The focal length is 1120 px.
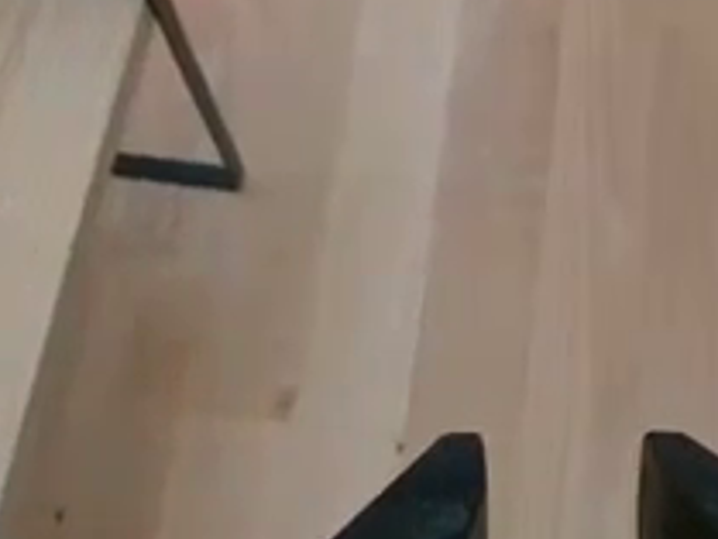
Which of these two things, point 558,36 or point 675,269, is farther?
point 558,36

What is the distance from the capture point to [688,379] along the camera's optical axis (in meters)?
0.446

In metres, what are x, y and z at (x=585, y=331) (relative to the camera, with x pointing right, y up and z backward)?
(0.096, -0.026, -0.459)

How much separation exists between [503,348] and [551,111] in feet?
0.377

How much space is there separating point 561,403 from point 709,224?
0.341 feet

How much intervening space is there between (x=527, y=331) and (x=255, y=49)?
186 millimetres

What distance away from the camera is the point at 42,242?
33.9cm

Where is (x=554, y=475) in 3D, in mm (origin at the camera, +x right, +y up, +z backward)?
(79, -82, -437)

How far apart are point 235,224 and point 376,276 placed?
6.7cm

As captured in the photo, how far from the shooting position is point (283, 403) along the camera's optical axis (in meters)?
0.460

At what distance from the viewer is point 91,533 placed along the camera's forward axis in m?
0.447

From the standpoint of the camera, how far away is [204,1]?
54.1 centimetres

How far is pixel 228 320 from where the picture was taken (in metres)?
0.477

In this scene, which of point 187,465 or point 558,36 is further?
point 558,36

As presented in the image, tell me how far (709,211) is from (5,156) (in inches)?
11.30

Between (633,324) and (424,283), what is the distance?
9.0 centimetres

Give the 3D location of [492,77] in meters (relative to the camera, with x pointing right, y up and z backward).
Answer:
(0.063, 0.088, -0.510)

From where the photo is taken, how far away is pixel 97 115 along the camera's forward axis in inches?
13.96

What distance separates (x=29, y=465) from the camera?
0.323 metres

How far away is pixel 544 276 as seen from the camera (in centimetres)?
47.0
